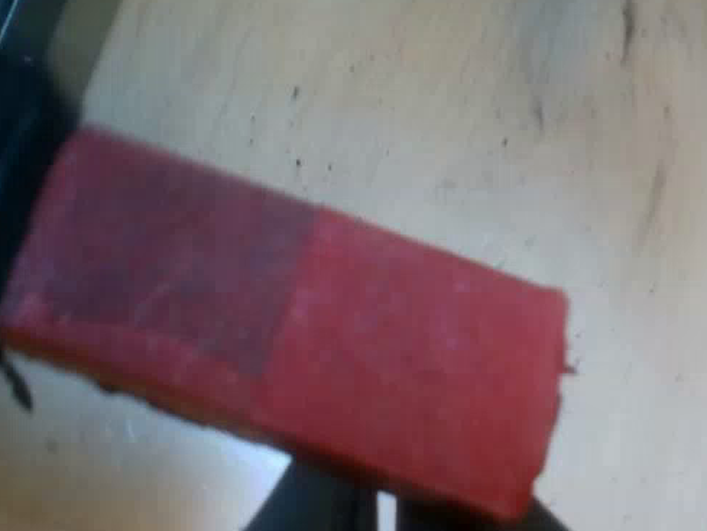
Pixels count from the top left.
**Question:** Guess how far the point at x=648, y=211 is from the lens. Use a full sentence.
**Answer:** From the lens, the point at x=648, y=211 is about 30.6 cm away.

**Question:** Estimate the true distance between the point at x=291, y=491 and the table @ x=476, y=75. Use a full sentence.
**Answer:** In the real scene, the point at x=291, y=491 and the table @ x=476, y=75 are separated by 23.8 cm, point to point.

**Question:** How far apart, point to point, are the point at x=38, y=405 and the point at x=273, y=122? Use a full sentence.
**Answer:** The actual distance between the point at x=38, y=405 and the point at x=273, y=122 is close to 11.4 cm.

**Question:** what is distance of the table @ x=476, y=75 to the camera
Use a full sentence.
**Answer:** Looking through the camera, the table @ x=476, y=75 is about 30.6 cm away.

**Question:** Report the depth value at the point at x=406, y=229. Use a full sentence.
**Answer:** The camera sees the point at x=406, y=229 at a depth of 28.7 cm.

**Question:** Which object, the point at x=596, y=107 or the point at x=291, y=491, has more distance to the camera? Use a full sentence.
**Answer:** Of the point at x=596, y=107 and the point at x=291, y=491, the one farther from the camera is the point at x=596, y=107.

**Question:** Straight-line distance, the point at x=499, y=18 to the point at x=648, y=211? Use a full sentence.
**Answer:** The estimated distance from the point at x=648, y=211 to the point at x=499, y=18 is 8.6 cm.

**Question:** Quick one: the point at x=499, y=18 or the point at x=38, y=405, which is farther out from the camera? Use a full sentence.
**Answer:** Of the point at x=38, y=405 and the point at x=499, y=18, the more distant from the viewpoint is the point at x=499, y=18.

